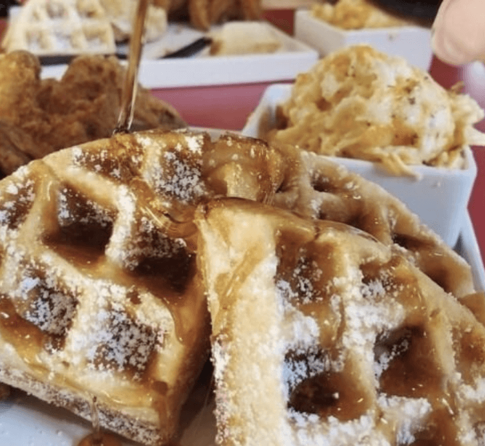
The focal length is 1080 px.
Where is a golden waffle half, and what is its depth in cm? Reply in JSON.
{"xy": [366, 214], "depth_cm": 39.5}
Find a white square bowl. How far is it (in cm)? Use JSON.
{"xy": [414, 192], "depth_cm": 48.4}
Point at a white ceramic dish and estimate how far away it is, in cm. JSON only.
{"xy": [213, 64], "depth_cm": 78.1}
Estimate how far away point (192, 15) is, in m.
0.93
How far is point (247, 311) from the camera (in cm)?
33.3
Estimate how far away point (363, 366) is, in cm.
34.2
